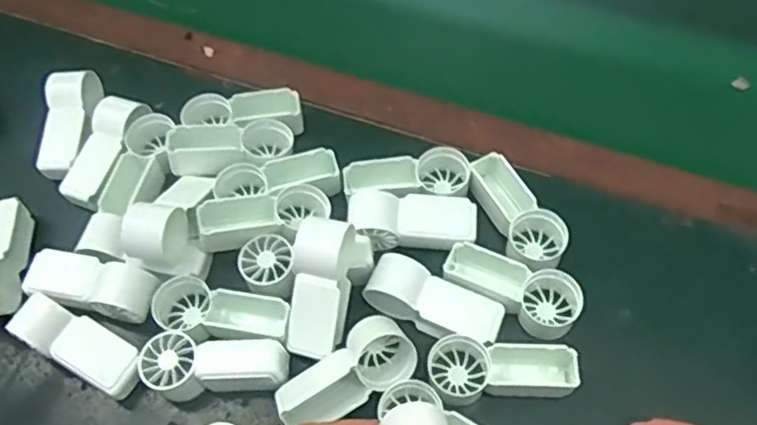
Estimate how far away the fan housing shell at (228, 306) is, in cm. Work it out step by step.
Edges: (152, 298), (286, 333)
Real span ≈ 9.6 cm
Span in pixels = √((286 − 152)² + (333 − 298)²) = 138 px
Focal length ≈ 680 px
Depth = focal length × real span / span in pixels = 680 × 9.6 / 138 = 47.3 cm
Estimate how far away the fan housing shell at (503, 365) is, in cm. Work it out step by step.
Edges: (426, 369), (578, 369)
Real span ≈ 9.9 cm
Span in pixels = 578 − 426 = 152 px
Depth = focal length × real span / span in pixels = 680 × 9.9 / 152 = 44.3 cm
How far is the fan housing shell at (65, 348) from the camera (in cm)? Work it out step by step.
Edges: (20, 308), (138, 382)
Real span ≈ 9.4 cm
Span in pixels = √((138 − 20)² + (382 − 308)²) = 139 px
Depth = focal length × real span / span in pixels = 680 × 9.4 / 139 = 46.0 cm
